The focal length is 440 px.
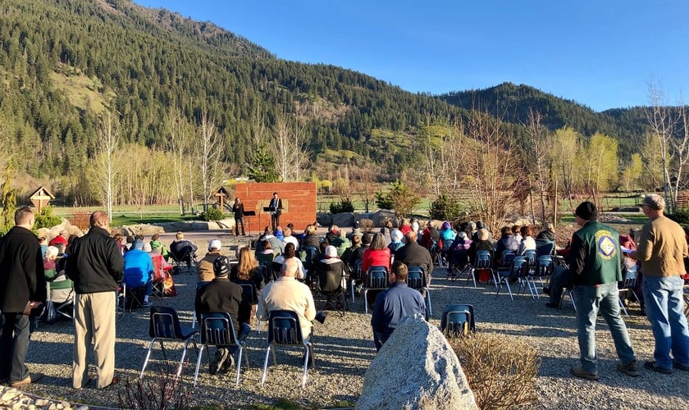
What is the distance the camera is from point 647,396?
406 cm

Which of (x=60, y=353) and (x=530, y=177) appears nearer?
(x=60, y=353)

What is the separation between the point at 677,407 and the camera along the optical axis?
3.87m

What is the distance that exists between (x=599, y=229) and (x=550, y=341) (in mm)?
2067

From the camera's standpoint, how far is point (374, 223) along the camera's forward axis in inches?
892

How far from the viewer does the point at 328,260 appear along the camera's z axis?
6.83 meters

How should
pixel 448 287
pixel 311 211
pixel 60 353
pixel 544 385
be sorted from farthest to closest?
pixel 311 211 > pixel 448 287 > pixel 60 353 > pixel 544 385

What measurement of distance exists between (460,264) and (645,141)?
50926 mm

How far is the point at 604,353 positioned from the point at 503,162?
1226 cm

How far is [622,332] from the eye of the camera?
4.39 m

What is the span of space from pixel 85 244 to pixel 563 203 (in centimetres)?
3042

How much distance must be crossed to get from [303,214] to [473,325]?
17.8 metres

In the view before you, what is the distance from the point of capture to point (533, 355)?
129 inches

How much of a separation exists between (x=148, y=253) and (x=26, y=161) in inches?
3477

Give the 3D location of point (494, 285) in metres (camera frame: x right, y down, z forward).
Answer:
(3.18, 1.72, 9.41)

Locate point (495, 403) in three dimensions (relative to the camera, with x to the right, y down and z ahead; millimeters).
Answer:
(1069, 1399, 3131)

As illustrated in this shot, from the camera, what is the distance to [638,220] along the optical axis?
971 inches

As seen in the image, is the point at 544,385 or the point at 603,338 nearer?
the point at 544,385

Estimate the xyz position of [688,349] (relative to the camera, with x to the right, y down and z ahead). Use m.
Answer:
(3.56, 1.50, 4.59)

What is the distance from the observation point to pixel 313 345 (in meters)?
5.67

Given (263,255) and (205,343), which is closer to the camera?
(205,343)

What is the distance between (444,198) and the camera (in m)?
22.3

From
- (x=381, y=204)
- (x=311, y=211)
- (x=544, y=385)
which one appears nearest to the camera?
(x=544, y=385)
